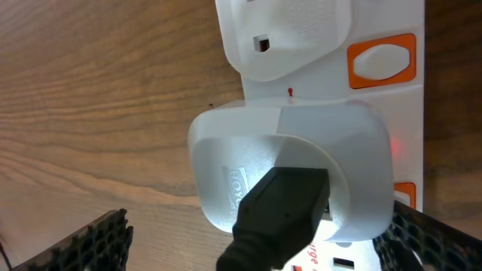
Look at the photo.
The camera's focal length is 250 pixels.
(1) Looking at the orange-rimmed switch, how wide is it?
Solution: 2.1 cm.
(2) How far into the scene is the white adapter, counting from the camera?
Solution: 7.6 cm.
